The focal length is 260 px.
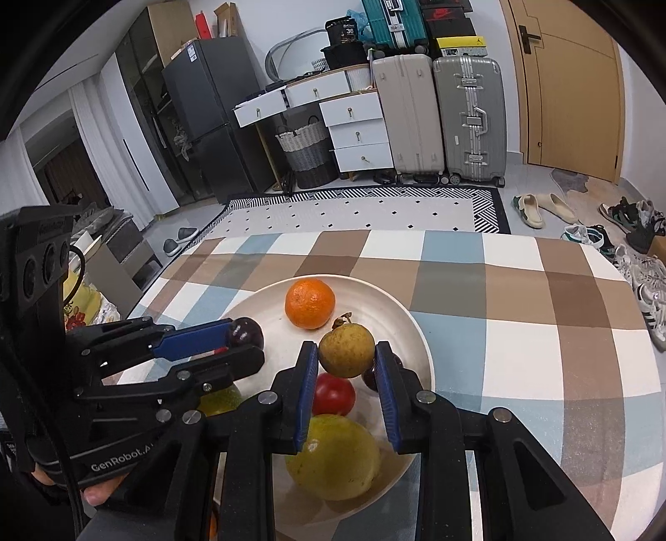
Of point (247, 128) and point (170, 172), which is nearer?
point (247, 128)

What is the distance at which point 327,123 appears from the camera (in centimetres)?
125.0

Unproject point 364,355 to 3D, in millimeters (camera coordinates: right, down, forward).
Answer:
(9, 31, 115)

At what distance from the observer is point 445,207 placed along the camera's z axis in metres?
1.11

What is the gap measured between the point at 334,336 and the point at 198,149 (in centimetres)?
228.2

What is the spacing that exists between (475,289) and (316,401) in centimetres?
15.8

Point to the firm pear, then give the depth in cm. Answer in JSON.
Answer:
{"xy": [346, 351], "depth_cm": 11.4}

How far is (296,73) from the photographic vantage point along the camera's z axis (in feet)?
4.42

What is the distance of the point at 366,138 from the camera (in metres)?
1.27

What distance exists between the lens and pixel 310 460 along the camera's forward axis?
9.9 cm

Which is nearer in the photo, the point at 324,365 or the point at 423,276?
the point at 324,365

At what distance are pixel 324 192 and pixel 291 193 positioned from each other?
0.908ft

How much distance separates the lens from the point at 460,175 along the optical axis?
1.21 metres

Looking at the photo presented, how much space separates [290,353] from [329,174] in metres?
1.63

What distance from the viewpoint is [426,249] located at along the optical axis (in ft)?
0.83

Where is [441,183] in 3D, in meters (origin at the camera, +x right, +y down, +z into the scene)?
(0.534, -0.589, 1.271)

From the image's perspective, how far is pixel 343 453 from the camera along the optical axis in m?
0.10

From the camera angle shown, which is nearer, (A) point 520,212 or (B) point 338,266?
(B) point 338,266
